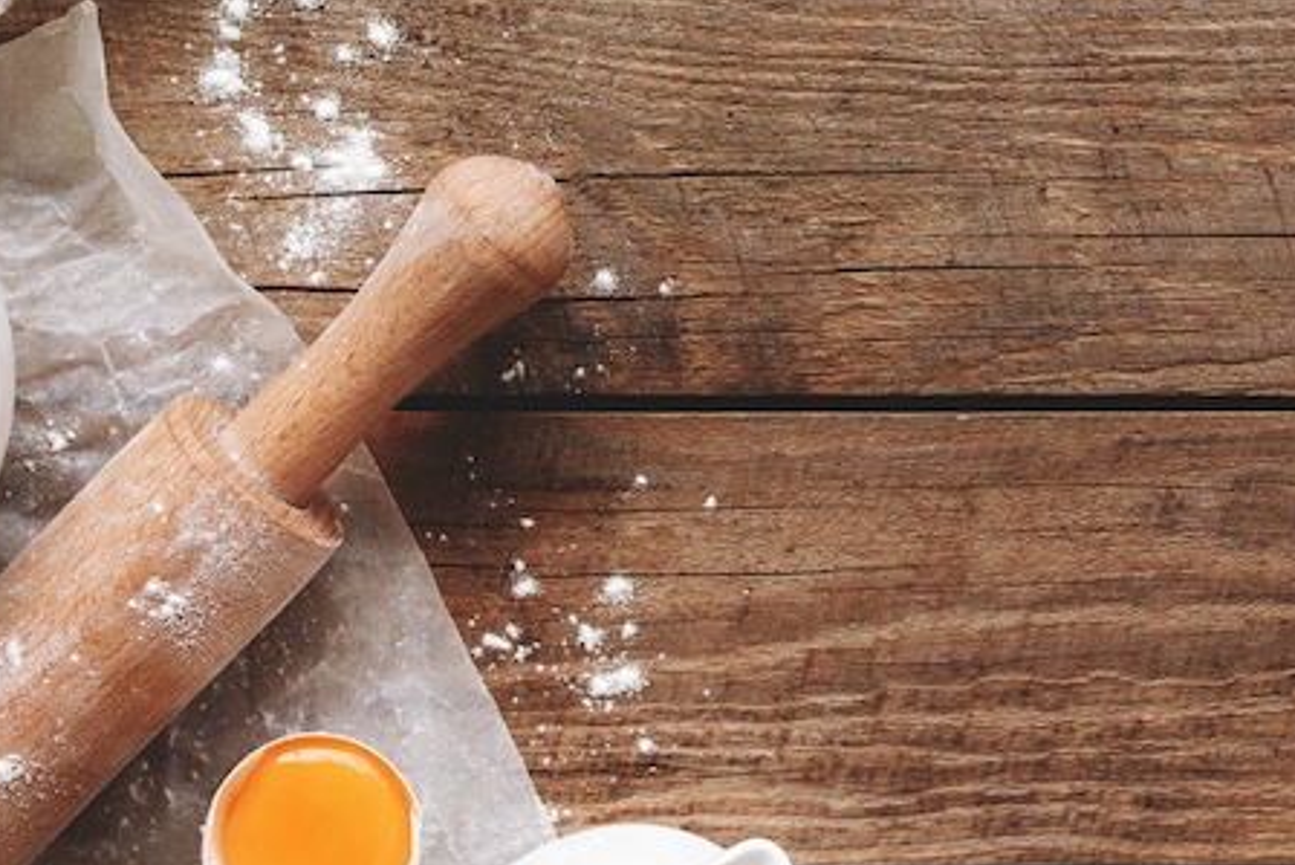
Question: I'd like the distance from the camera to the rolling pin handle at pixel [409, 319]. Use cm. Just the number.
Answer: 53.0

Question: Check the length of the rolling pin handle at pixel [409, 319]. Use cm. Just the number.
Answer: 8.3

